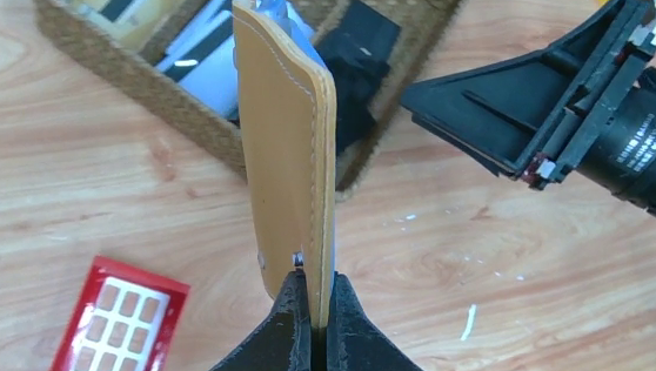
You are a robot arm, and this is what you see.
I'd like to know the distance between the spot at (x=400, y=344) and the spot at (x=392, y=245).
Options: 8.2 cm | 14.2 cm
8.2 cm
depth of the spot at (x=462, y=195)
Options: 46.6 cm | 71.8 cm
46.6 cm
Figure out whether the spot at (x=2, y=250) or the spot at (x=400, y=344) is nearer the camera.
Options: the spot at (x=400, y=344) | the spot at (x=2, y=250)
the spot at (x=2, y=250)
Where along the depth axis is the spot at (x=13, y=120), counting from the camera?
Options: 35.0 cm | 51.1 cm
35.0 cm
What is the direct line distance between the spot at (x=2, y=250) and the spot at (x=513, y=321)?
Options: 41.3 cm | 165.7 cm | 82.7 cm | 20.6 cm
41.3 cm
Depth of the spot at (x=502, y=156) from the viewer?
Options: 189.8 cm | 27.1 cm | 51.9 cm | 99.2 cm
27.1 cm
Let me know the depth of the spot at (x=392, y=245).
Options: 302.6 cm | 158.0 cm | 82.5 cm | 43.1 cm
43.1 cm
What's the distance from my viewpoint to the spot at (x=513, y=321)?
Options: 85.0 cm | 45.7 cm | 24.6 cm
45.7 cm
